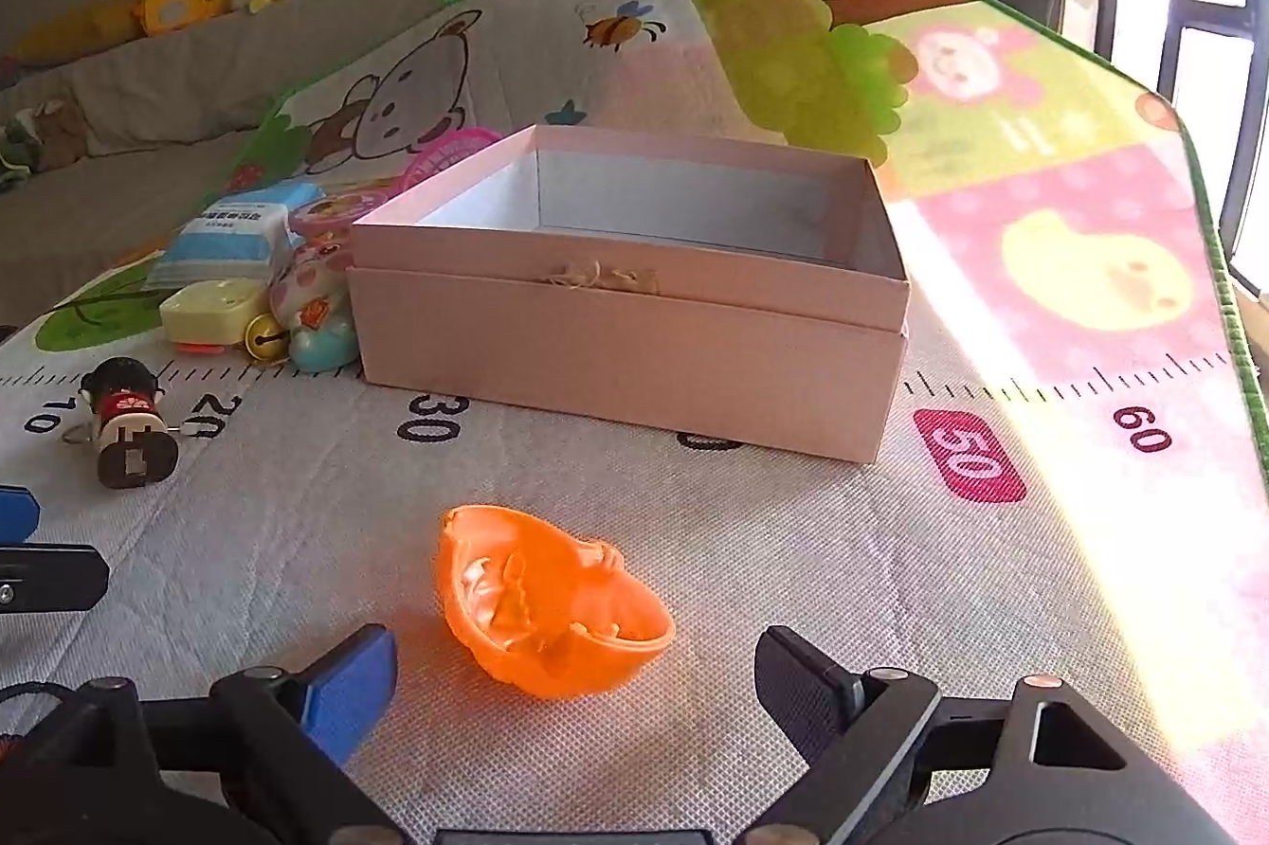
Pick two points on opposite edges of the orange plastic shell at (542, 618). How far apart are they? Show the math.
Physical size: about 3.3 cm
Opposite edges: (517, 688), (572, 536)
Size in pixels = sqrt((572 - 517)^2 + (688 - 536)^2) = 162 px
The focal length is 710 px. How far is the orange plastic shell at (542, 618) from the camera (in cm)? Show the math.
Distance = focal length * physical size / size in pixels = 710 * 3.3 / 162 = 14.5 cm
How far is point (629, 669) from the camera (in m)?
0.132
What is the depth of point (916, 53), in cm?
43.8
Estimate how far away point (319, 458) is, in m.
0.245
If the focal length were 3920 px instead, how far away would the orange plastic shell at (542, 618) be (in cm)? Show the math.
Distance = focal length * physical size / size in pixels = 3920 * 3.3 / 162 = 79.9 cm
